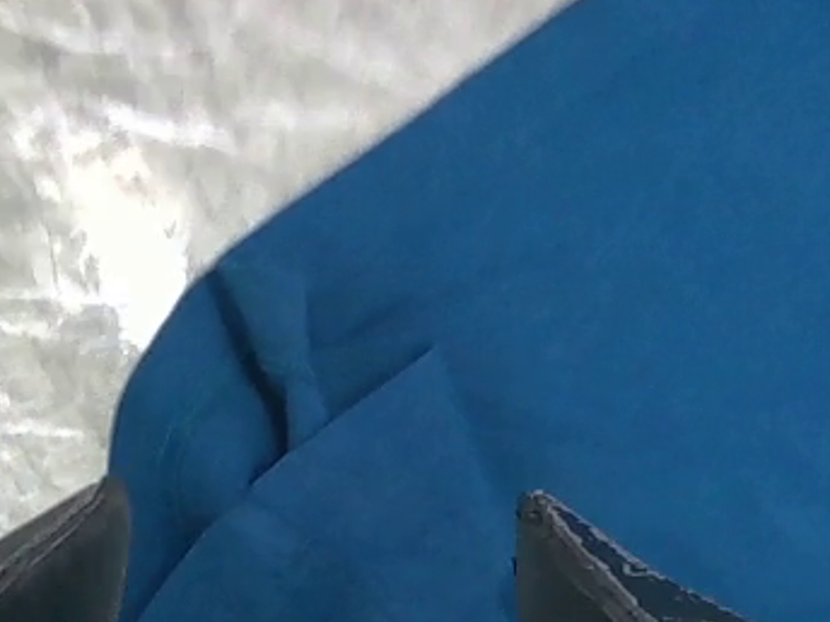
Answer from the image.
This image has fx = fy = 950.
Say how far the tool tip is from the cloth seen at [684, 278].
Distance is 19.7 centimeters.

